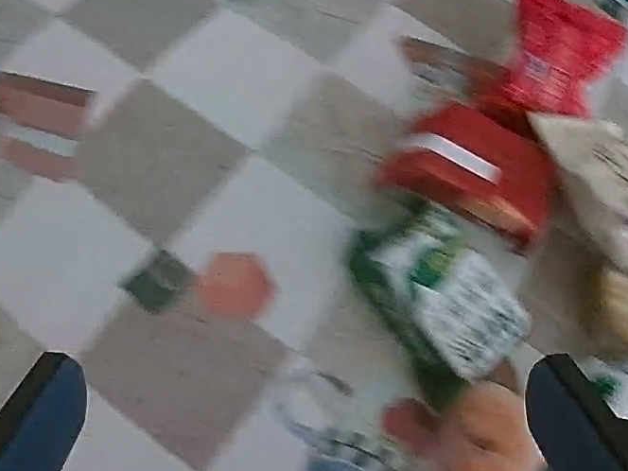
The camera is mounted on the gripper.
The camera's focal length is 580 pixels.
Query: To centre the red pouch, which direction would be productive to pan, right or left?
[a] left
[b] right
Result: [b]
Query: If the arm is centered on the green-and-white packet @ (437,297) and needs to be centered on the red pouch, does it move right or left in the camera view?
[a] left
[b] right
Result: [b]
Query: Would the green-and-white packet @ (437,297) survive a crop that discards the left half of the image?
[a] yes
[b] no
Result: [a]
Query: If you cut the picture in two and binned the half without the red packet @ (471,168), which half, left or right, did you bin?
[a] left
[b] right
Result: [a]
